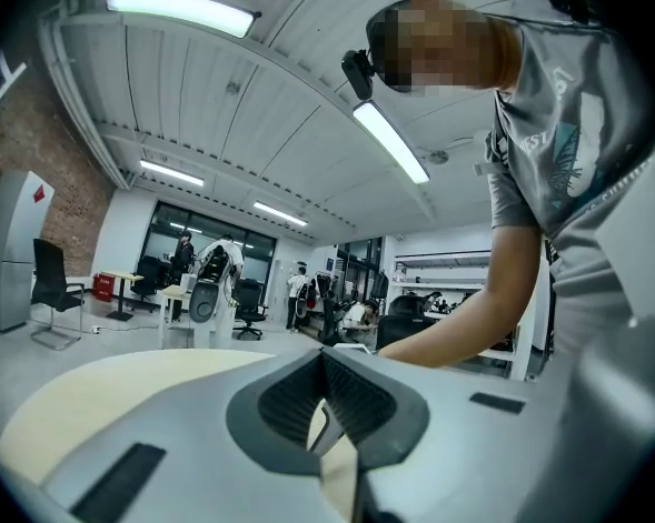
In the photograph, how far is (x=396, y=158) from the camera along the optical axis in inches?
61.40

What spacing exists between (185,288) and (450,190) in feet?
13.69

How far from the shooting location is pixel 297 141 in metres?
1.94

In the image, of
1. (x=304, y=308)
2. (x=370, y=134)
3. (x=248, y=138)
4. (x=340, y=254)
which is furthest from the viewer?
(x=340, y=254)

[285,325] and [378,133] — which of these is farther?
[285,325]

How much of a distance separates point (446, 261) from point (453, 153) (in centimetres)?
159.1

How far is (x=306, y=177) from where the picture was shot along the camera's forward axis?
8.774ft

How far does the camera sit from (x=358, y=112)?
1.13 meters

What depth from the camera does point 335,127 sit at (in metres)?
1.67

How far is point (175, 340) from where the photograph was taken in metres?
1.79

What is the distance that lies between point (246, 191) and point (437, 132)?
3534mm

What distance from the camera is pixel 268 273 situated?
4.84m

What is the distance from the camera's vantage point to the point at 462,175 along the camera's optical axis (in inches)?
75.79

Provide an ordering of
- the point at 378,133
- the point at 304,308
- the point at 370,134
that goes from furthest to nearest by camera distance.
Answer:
1. the point at 304,308
2. the point at 370,134
3. the point at 378,133

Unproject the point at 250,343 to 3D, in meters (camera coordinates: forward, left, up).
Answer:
(2.594, 1.349, -1.456)

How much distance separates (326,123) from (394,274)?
249.6cm

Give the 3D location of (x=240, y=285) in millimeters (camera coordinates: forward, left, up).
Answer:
(3234, 1820, -510)

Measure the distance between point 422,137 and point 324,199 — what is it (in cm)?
211.4

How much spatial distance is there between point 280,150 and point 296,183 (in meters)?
0.80

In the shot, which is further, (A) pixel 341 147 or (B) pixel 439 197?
(B) pixel 439 197

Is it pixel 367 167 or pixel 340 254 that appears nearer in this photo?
pixel 367 167

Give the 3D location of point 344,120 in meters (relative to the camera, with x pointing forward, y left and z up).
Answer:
(1.389, -0.177, 1.413)

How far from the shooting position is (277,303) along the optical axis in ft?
14.90
